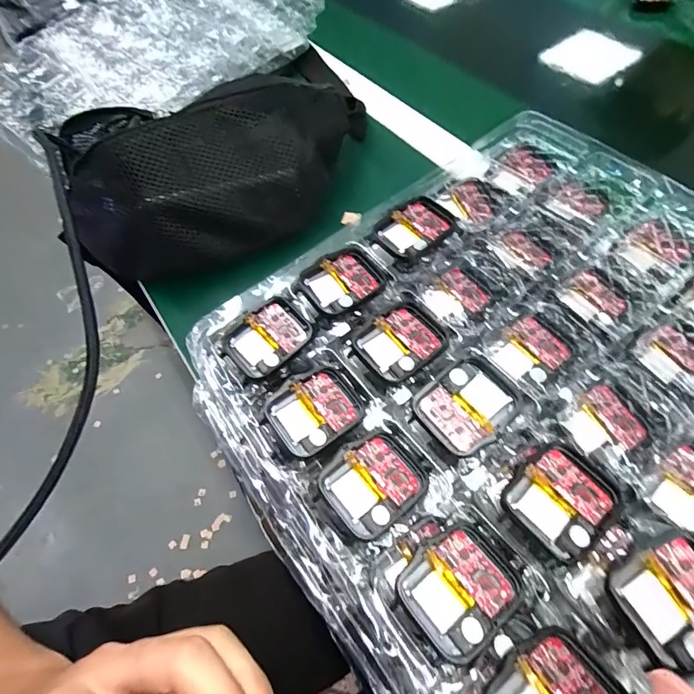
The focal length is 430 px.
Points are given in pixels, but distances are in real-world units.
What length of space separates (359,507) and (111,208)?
12.21 inches

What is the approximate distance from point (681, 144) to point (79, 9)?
1.21 metres

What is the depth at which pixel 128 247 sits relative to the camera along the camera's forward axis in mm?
365

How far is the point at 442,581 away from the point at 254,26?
0.60m

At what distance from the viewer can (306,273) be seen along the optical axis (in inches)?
9.72

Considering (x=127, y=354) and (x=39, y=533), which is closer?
(x=39, y=533)

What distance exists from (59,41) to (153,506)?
911 millimetres

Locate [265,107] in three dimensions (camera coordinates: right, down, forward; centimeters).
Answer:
(-6.7, -19.7, 35.5)

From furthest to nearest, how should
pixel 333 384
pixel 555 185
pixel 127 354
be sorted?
pixel 127 354, pixel 555 185, pixel 333 384

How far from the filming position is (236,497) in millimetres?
972

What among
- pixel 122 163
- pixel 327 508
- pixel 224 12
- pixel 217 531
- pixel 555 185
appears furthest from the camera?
pixel 217 531

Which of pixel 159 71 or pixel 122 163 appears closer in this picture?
pixel 122 163

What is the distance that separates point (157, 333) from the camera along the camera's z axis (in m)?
1.24

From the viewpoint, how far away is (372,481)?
195 mm

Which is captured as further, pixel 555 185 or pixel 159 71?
pixel 159 71

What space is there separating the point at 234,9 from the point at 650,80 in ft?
3.19

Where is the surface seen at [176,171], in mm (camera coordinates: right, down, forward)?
(-132, -136, 333)

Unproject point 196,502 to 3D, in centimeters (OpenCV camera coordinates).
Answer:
(-34.6, 35.6, 98.6)

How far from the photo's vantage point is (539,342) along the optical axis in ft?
0.75

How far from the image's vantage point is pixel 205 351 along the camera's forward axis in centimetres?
23.7

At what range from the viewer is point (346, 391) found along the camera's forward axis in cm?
22.0

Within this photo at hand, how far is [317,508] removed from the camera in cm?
19.3

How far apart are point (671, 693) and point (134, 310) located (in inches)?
54.49
